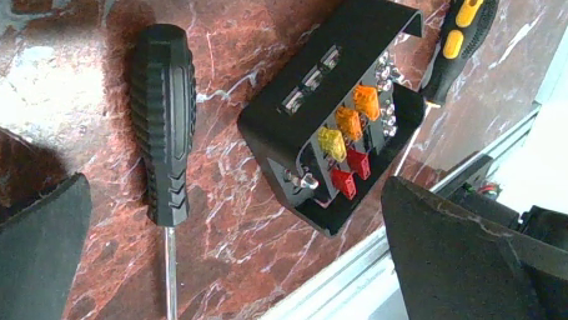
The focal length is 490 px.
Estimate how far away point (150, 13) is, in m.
0.147
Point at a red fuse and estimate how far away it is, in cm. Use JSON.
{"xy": [342, 179], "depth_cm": 22.6}
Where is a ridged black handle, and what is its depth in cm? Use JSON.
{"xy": [162, 73], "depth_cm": 14.1}
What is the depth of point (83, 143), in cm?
15.0
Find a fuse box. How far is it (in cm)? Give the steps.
Location: (353, 120)
Opposite edges: (275, 192), (414, 10)
Size in the image = sqrt((414 - 275)**2 + (192 - 10)**2) = 229 px
True size ~ 10.1 cm
Distance from the camera = focal length * true size / size in the image = 490 * 10.1 / 229 = 21.6 cm
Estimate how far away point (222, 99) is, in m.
0.189
